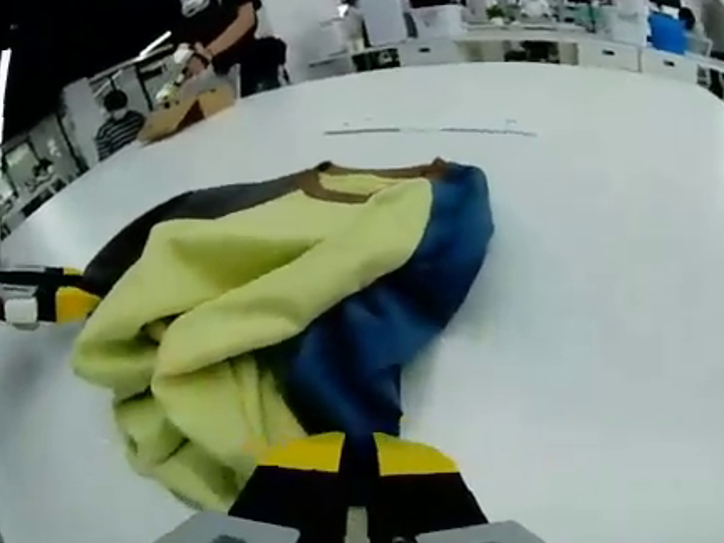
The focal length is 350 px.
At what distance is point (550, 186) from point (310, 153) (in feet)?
0.961

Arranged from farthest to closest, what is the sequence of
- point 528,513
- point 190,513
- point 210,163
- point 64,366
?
point 210,163 > point 64,366 > point 190,513 > point 528,513

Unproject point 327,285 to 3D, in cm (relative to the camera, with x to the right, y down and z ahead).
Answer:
(-1.4, 0.6, 14.8)

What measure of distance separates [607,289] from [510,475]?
116 mm

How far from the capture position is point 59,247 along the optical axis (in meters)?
0.473

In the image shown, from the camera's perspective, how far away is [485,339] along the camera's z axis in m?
0.162

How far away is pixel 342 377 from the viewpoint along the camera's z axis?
0.413ft

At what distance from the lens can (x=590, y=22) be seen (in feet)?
11.356

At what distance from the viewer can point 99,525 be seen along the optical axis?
10.9 centimetres

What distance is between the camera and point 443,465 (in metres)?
0.084

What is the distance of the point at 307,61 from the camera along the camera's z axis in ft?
8.578

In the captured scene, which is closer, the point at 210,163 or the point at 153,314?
the point at 153,314

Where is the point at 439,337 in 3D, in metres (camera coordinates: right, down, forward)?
(0.038, 0.032, 0.169)

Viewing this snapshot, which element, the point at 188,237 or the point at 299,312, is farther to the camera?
the point at 188,237

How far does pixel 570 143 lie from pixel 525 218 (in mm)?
165

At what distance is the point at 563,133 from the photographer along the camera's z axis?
0.333 m

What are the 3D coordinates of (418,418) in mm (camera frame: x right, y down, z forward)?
(24, 61, 138)

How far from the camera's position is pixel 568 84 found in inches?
19.99

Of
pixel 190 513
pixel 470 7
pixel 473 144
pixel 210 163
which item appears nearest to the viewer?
pixel 190 513

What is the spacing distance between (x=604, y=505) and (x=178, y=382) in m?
0.174

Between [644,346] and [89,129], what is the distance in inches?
252.30

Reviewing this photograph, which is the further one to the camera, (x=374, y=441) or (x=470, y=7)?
(x=470, y=7)

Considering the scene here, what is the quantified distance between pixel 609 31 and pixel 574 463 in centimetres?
231.0
